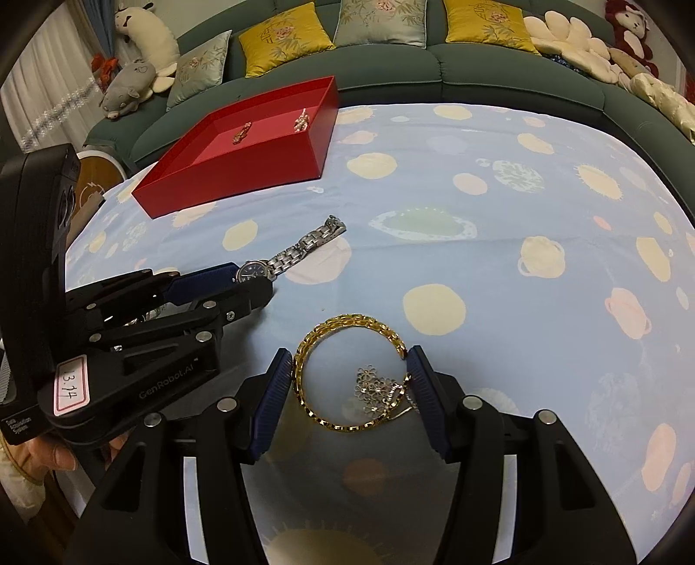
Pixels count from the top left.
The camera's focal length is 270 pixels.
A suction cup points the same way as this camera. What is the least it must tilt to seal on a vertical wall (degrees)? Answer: 54°.
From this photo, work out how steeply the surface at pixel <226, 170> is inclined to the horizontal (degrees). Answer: 89°.
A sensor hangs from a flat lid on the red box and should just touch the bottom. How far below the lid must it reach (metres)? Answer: 0.048 meters.
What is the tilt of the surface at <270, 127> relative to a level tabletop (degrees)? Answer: 1°.
